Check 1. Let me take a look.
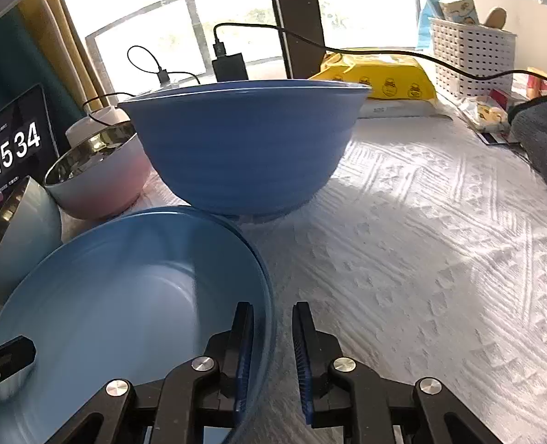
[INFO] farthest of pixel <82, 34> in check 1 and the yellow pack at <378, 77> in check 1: pixel <82, 34> in check 1
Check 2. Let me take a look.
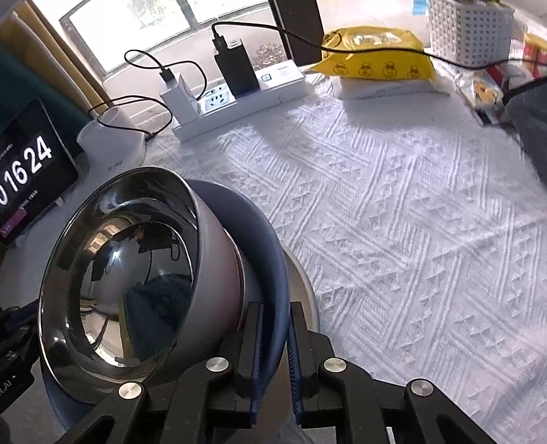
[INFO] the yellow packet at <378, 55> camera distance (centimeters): 25
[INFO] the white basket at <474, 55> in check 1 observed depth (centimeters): 22
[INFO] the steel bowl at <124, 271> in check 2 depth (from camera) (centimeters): 14
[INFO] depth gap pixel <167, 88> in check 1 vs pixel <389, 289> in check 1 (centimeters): 14
